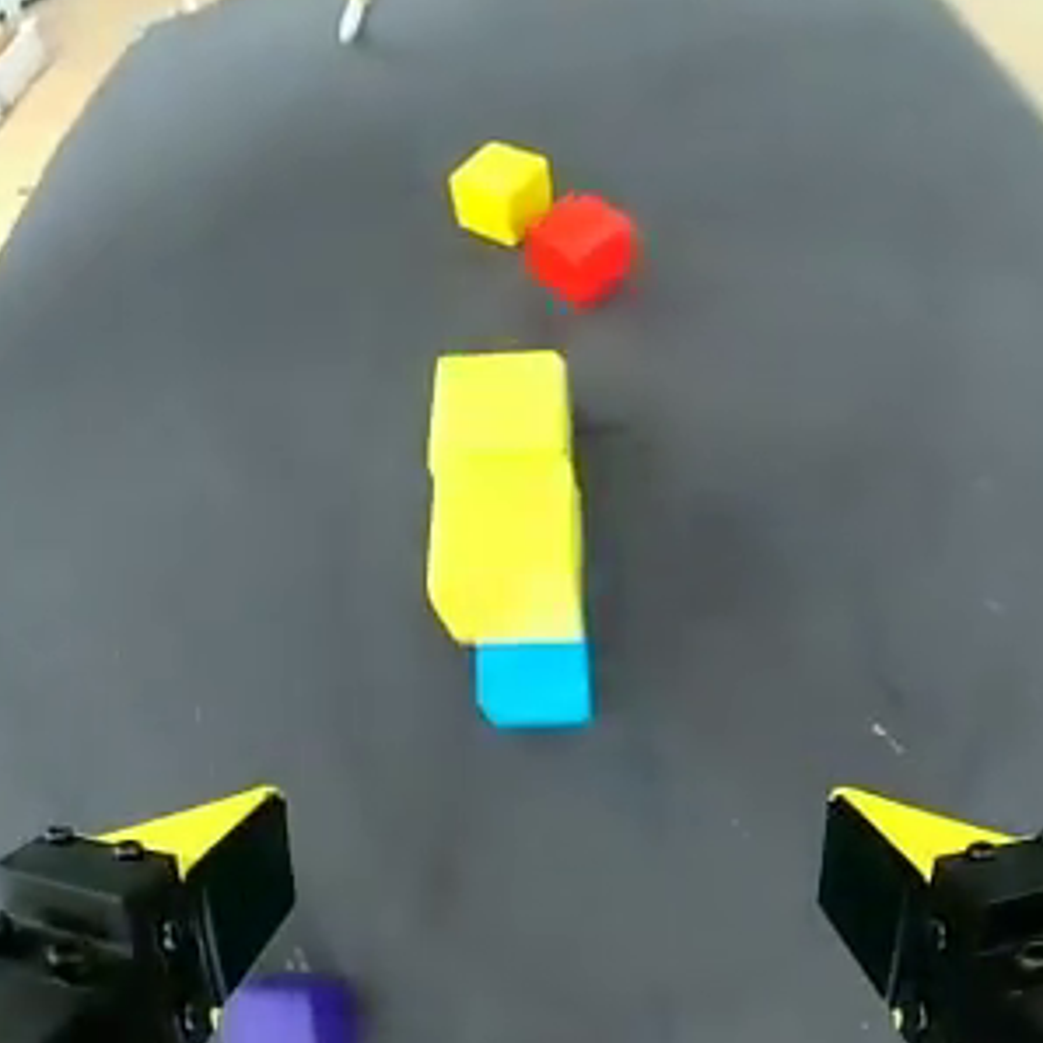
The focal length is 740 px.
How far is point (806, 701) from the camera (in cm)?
22.2
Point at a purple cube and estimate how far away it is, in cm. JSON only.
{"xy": [292, 1023], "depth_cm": 16.0}
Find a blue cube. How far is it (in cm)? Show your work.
Position in the image: (533, 687)
Edge pixels: (477, 684), (589, 684)
Size in the image = 589 - 477 = 112 px
Actual size ≈ 3.1 cm
Distance from the camera = focal length * actual size / size in the image = 740 * 3.1 / 112 = 20.5 cm
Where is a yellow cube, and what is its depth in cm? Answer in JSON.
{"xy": [502, 190], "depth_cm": 28.0}
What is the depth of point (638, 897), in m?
0.201
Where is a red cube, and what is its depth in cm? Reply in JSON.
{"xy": [579, 250], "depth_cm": 26.5}
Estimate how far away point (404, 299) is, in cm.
29.4
